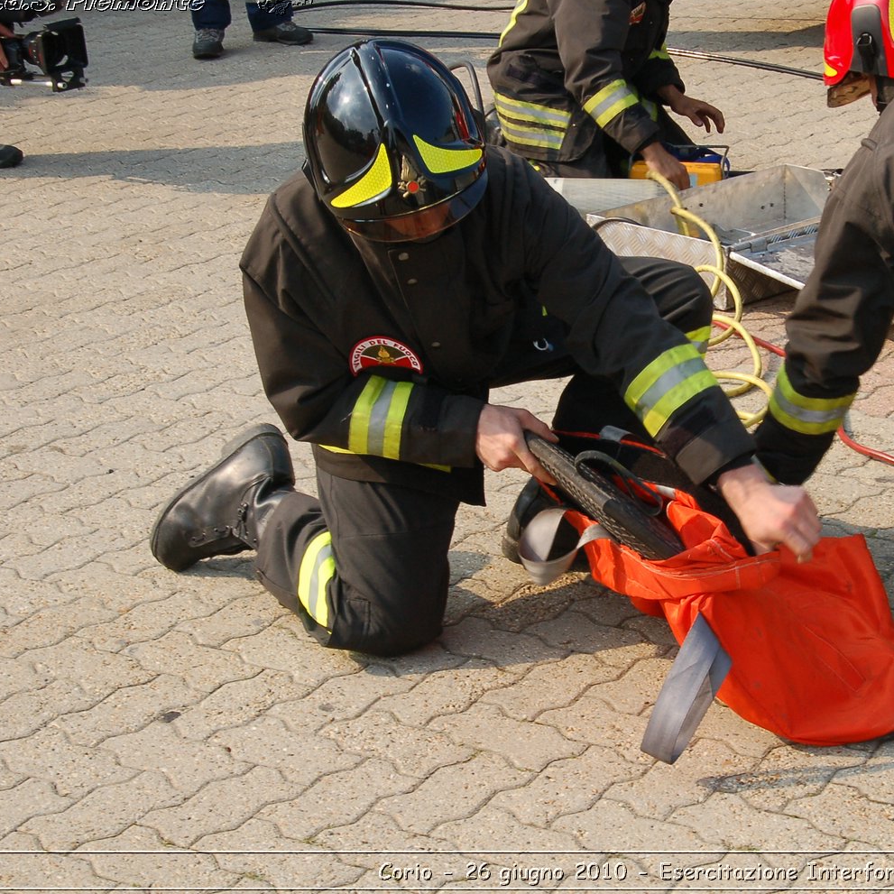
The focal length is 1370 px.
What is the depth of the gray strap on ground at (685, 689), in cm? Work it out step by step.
Edge pixels: (715, 635), (654, 758)
Actual size ≈ 27.1 cm
Apparent size = √((715 - 654)² + (758 - 635)²) = 137 px
Distance from the camera = focal length × actual size / apparent size = 1370 × 27.1 / 137 = 271.0 cm
